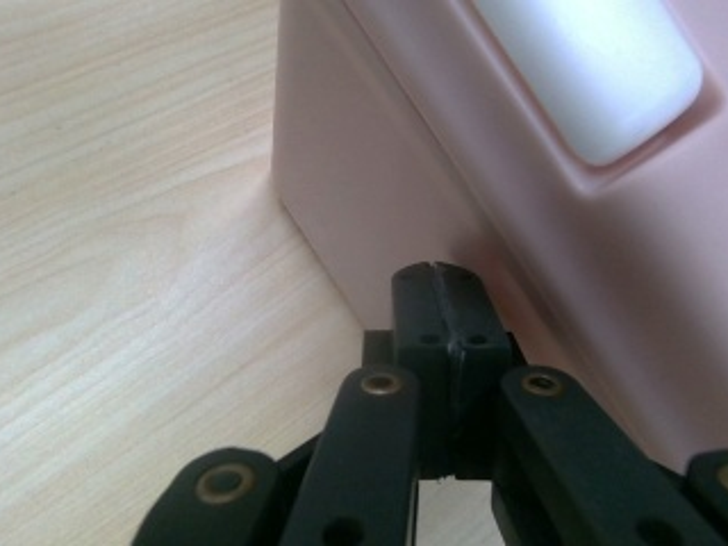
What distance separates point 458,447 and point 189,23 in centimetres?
20.9

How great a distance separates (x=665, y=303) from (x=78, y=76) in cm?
21.6

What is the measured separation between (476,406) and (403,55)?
0.058 metres

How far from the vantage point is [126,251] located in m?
0.188

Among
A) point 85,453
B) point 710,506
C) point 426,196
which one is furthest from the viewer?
point 85,453

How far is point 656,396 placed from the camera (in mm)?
80

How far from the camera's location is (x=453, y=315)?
0.283ft

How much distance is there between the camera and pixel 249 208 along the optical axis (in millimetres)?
202

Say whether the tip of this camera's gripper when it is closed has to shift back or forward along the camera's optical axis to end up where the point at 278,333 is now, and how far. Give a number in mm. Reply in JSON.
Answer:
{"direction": "forward", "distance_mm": 82}

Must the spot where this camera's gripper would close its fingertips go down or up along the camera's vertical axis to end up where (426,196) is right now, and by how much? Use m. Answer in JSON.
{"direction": "up", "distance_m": 0.023}

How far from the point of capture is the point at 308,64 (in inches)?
4.53

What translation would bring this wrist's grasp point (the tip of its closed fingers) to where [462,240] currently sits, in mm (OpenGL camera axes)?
(5, 14, 16)

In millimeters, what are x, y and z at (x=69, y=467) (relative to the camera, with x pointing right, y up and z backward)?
(-99, -66, -170)

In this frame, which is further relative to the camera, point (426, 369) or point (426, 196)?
point (426, 196)

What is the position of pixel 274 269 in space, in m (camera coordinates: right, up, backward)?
(-0.036, 0.001, -0.200)

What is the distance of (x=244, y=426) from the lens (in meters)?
0.185

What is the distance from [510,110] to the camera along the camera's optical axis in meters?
0.073

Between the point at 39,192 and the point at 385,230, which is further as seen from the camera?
the point at 39,192

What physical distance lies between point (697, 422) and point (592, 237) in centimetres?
3.6

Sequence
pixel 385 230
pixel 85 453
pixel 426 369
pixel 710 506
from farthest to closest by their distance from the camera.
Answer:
pixel 85 453 → pixel 385 230 → pixel 426 369 → pixel 710 506

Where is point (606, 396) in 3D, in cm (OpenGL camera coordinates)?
(4.4, -2.2, -8.7)

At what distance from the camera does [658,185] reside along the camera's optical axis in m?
0.073

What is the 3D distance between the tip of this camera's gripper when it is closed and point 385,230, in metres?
0.032

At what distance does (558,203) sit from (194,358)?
0.144 metres

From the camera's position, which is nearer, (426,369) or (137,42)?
(426,369)

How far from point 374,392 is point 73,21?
211mm

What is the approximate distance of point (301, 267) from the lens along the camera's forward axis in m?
0.202
